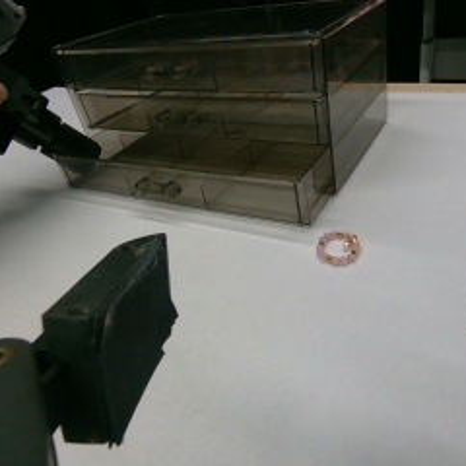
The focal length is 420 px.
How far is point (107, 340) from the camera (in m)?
0.063
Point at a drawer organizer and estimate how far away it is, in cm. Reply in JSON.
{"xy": [230, 98], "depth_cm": 28.3}
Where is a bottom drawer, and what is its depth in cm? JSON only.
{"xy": [263, 179], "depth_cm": 25.7}
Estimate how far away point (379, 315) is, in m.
0.199
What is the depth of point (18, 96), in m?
0.295
